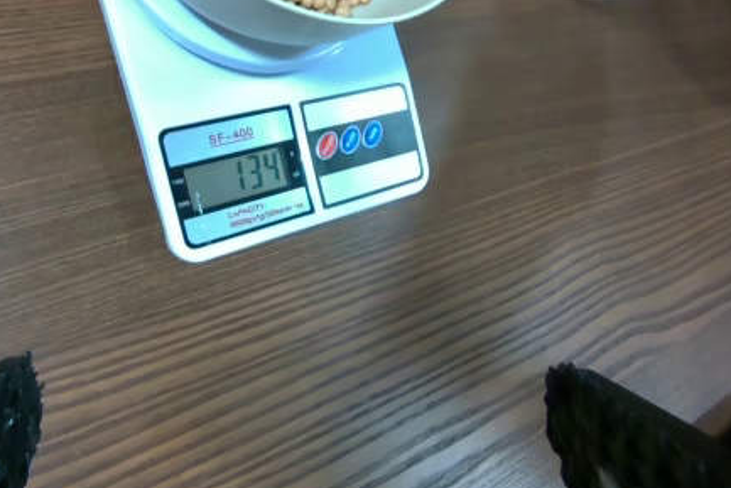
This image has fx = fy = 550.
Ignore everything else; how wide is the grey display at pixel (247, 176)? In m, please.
0.020 m
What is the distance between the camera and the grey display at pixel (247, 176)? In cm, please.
26.2 cm
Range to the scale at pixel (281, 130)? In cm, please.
27.0 cm
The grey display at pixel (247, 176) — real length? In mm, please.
48 mm
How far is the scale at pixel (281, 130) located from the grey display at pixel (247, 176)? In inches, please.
1.1 in
